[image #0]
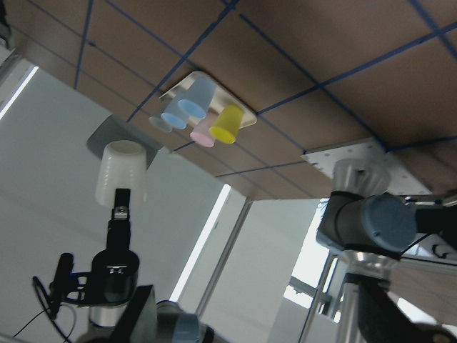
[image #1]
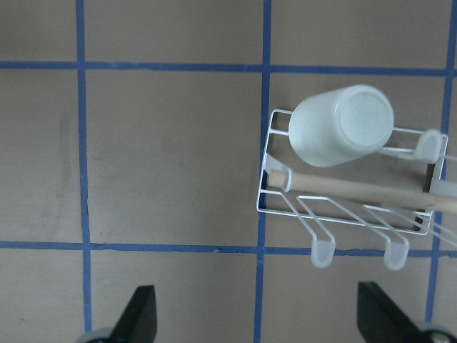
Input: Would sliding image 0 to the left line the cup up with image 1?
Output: no
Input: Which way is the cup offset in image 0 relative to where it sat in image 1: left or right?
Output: left
